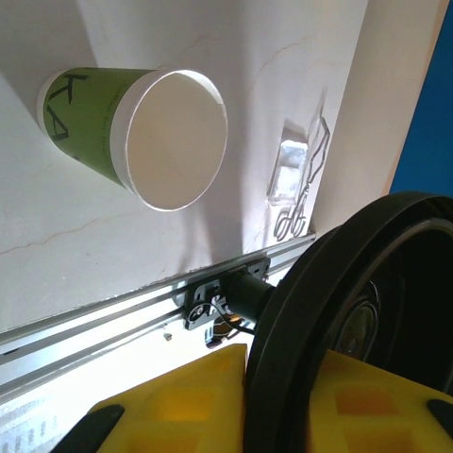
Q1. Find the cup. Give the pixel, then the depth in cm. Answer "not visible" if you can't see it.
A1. (108, 118), 20.3 centimeters

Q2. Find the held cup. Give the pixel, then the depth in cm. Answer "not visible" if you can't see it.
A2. not visible

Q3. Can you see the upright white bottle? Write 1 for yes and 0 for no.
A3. 0

